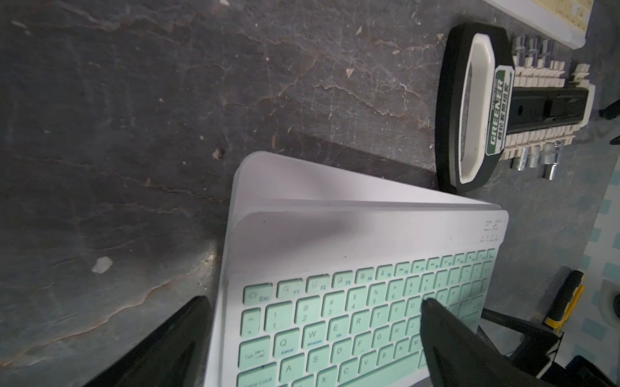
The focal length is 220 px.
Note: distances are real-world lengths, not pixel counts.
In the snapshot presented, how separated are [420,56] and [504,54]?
3.43 inches

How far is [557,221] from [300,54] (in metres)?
0.486

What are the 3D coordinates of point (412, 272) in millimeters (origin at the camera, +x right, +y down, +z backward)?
(78, 62, -170)

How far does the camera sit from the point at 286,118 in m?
0.129

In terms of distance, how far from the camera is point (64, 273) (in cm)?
9.8

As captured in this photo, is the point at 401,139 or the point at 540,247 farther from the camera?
the point at 540,247

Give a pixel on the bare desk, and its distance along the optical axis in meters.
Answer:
(134, 134), 0.100 meters

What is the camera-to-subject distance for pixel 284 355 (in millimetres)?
129

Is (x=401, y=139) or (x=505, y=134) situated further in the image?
(x=505, y=134)

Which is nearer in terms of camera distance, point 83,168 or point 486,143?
point 83,168

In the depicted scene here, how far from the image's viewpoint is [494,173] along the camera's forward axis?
0.242 metres

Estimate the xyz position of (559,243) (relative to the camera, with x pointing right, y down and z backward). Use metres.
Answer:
(0.432, 0.092, -0.378)

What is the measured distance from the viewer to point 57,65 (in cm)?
8.6

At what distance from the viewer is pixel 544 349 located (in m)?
0.220

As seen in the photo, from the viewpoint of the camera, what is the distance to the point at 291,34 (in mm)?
121

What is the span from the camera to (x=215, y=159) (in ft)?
0.382

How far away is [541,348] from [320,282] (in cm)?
26.6

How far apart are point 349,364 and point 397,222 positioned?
10.2 cm
